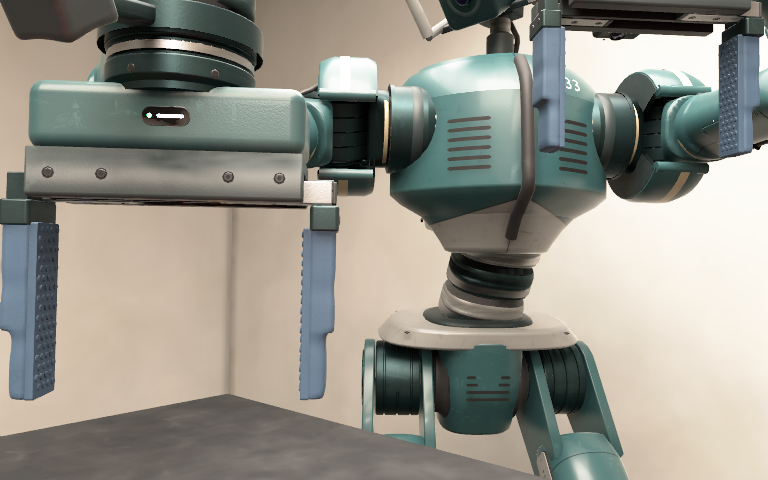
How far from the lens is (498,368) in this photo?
2.856 ft

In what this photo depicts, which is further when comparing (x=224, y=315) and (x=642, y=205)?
(x=224, y=315)

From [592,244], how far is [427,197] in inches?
31.31

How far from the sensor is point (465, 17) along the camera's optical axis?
802mm

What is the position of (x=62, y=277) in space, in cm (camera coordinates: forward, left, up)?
(188.7, 100.6, -11.7)

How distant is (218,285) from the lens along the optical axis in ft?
7.601

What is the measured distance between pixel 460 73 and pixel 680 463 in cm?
102.1

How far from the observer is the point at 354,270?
1.929 m

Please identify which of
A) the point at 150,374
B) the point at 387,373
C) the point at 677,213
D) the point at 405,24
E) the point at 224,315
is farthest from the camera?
the point at 224,315

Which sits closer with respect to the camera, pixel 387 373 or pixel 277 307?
pixel 387 373

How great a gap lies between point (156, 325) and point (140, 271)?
201mm

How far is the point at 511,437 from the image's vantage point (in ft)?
5.083

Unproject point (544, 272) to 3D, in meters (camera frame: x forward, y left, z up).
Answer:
(1.505, -0.400, -0.081)

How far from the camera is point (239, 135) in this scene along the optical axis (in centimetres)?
24.7

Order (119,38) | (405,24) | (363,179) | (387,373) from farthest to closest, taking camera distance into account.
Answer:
(405,24) → (387,373) → (363,179) → (119,38)

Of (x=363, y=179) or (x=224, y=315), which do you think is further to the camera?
(x=224, y=315)

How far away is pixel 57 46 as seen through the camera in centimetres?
188.2

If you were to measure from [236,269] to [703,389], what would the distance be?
1.654m

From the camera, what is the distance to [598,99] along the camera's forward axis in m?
0.784

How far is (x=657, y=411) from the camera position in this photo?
4.335ft

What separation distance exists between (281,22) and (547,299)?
1.418m

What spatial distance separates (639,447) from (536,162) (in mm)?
927

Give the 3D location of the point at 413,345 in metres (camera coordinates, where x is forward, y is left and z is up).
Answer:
(0.872, -0.043, -0.153)
